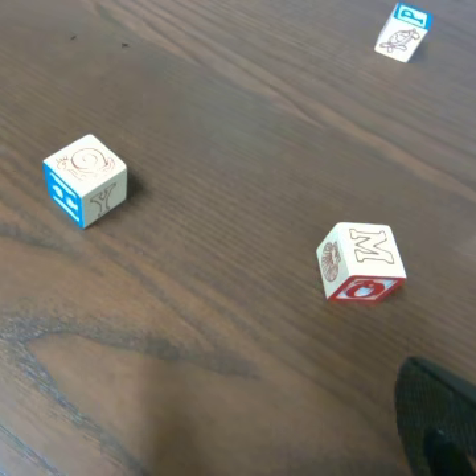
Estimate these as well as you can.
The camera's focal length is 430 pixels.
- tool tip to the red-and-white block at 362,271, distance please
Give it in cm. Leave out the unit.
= 13.8
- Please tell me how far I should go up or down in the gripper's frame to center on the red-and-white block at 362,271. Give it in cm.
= 2.8 down
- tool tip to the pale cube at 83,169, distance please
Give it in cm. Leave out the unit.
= 14.2
